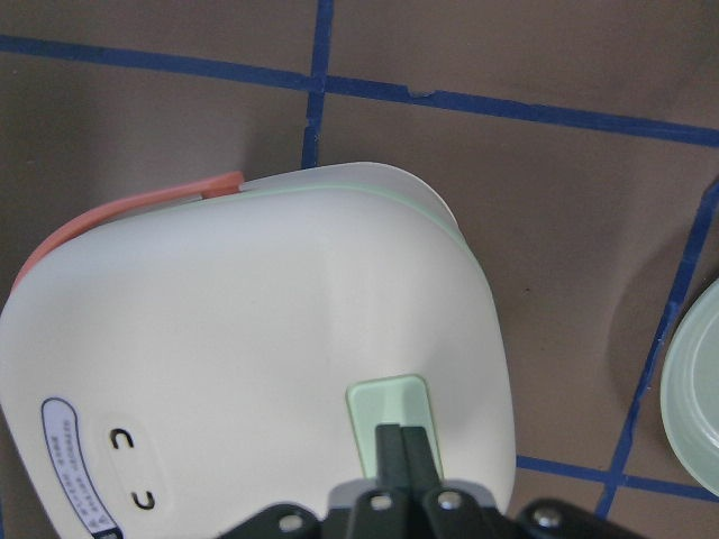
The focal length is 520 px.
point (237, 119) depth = 32.7 cm
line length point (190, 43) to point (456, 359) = 26.3 cm
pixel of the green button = (376, 408)
